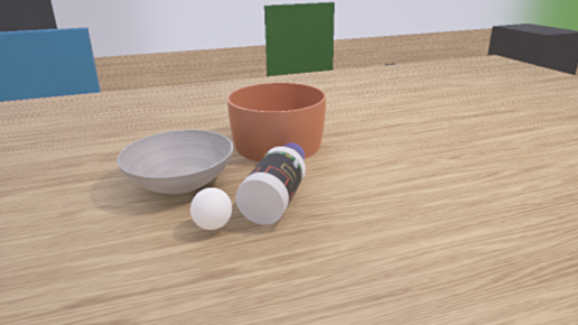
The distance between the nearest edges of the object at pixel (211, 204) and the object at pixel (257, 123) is 0.120 m.
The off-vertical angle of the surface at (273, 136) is 4°.
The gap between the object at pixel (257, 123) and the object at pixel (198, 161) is 0.023 m.
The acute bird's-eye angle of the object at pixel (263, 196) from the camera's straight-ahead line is 18°.
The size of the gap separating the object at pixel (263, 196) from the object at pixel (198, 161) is 0.036 m.
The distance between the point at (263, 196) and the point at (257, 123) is 0.136 m.
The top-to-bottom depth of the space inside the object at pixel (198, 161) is 0.038 m.
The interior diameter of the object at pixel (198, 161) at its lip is 0.127 m.
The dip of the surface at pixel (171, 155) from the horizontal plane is 43°.
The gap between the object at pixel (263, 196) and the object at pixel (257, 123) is 0.017 m.
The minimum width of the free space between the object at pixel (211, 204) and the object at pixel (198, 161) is 0.026 m.
